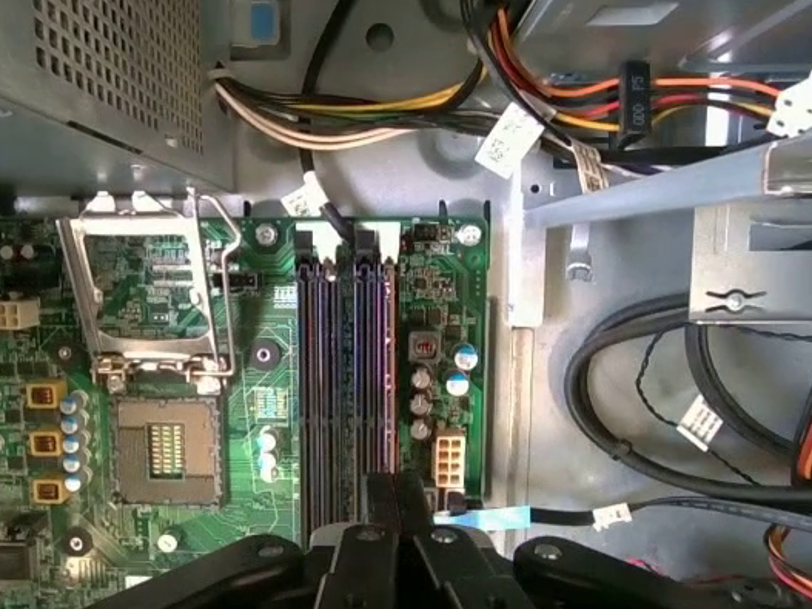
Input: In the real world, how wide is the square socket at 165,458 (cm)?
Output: 4.0 centimetres
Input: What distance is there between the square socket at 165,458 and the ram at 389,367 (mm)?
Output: 92 millimetres
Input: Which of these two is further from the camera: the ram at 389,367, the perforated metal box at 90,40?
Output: The ram
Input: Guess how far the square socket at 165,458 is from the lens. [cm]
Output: 22.9 centimetres
